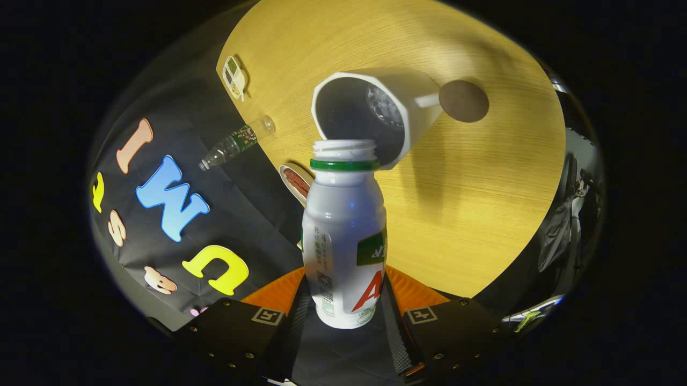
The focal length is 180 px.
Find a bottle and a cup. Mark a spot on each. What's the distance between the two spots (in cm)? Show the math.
Bottle: pixel (344, 215), depth: about 8.5 cm
Cup: pixel (363, 108), depth: about 14.8 cm
Offset across the image: about 11.2 cm
Depth offset = 14.8 - 8.5 = 6.3 cm
Total distance = sqrt(offset across the image^2 + depth offset^2) = sqrt(11.2^2 + 6.3^2) = 12.9 cm
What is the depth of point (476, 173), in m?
0.167
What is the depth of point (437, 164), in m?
0.199
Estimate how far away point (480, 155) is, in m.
0.149
